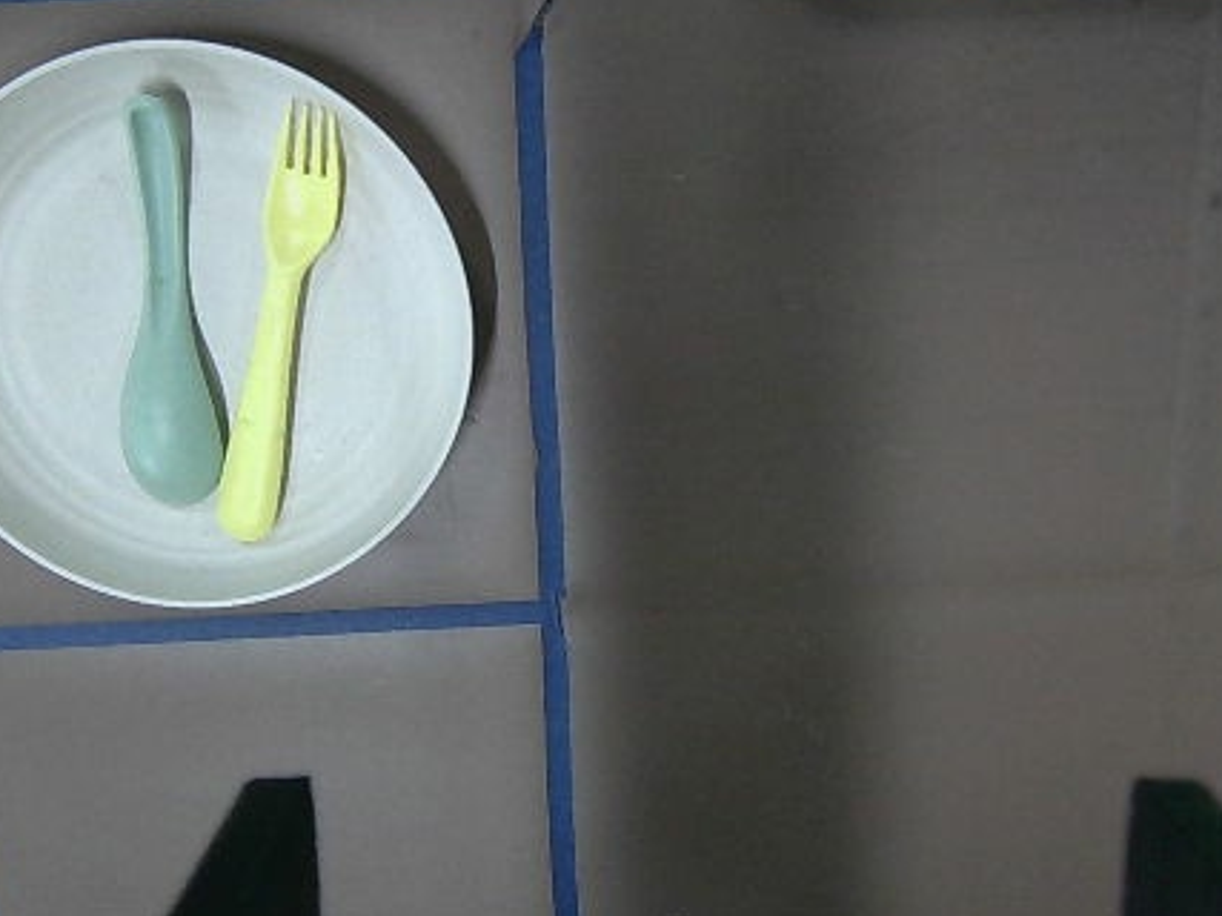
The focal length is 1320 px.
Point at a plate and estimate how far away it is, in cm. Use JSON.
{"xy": [18, 244], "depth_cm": 46.5}
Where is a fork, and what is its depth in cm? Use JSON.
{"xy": [304, 173], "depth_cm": 45.5}
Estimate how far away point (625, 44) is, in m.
0.455
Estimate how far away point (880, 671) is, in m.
0.513
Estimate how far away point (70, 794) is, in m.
0.517
